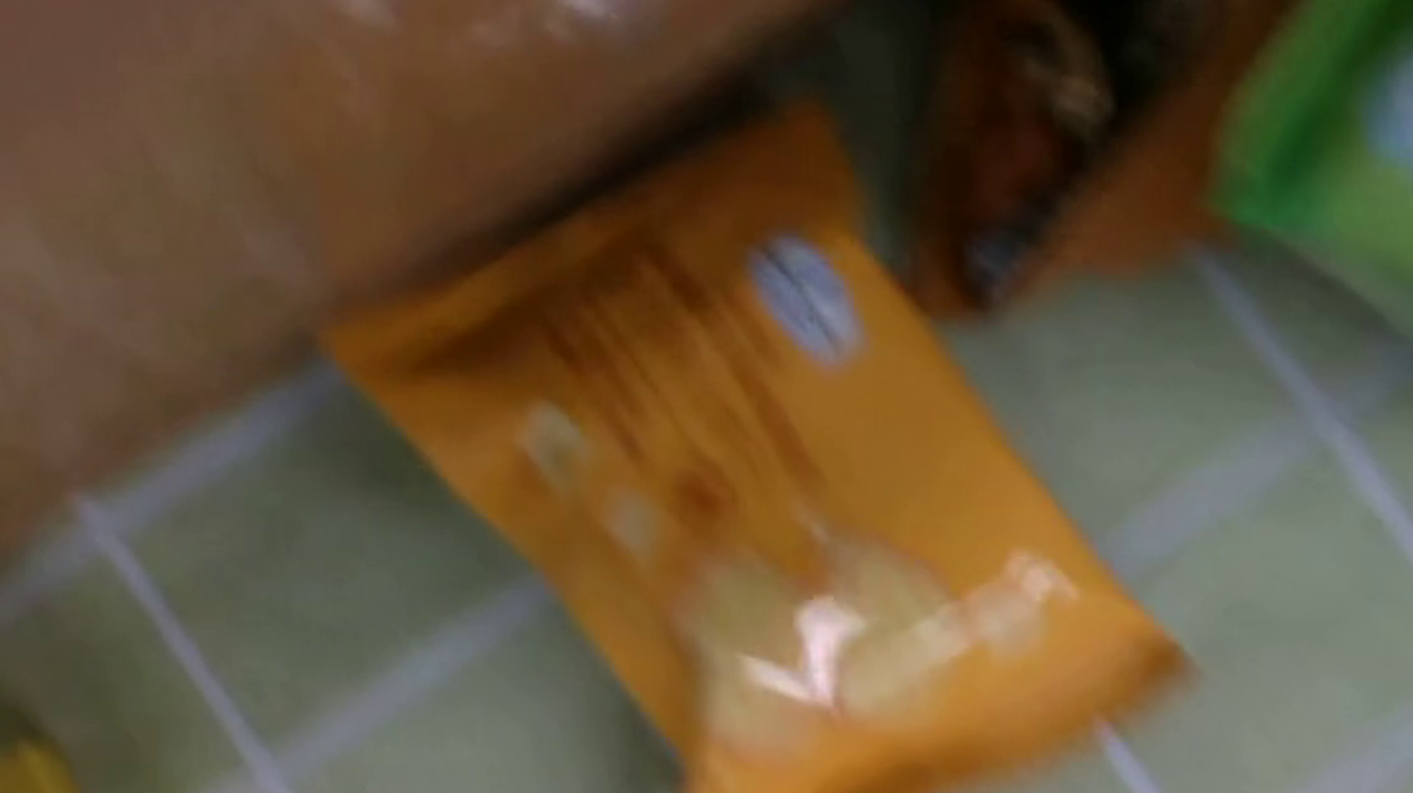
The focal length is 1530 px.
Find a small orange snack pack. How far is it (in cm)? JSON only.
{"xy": [778, 562], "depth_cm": 18.4}
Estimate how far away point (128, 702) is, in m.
0.214
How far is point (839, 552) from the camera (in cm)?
18.5
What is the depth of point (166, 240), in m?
0.147
